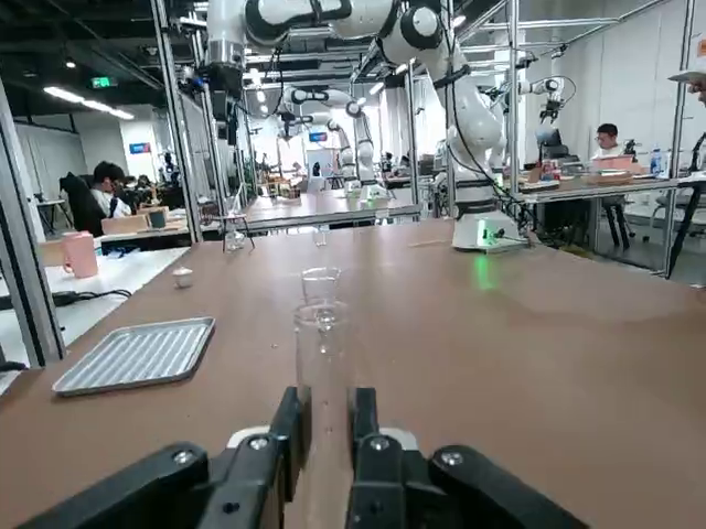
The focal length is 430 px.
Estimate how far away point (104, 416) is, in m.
0.544
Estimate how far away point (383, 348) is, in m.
0.672
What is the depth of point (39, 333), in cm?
69.0
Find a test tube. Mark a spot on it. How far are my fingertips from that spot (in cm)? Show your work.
Where the fingertips would meet: pixel (332, 409), depth ≈ 15.6 cm
Test tube: pixel (322, 320), depth ≈ 13.8 cm
Forward = object depth - fingertip depth = 13.8 - 15.6 = -1.8 cm
Right of the fingertips ≈ -0.2 cm
Down from the fingertips ≈ -3.5 cm
Total distance = √(forward² + right² + down²) = √((-1.8)² + (-0.2)² + (-3.5)²) = 3.9 cm
